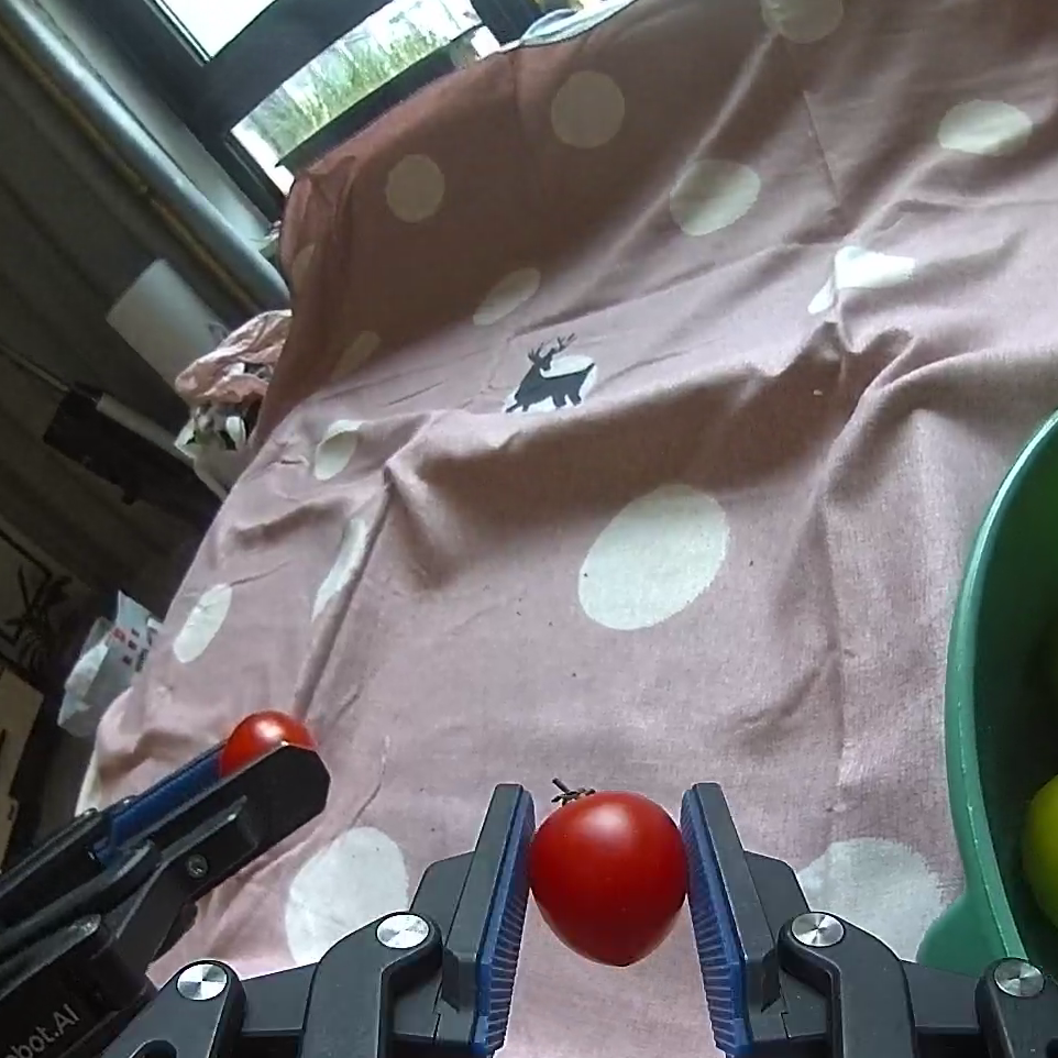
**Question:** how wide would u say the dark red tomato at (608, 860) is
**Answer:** Roughly 2.7 cm

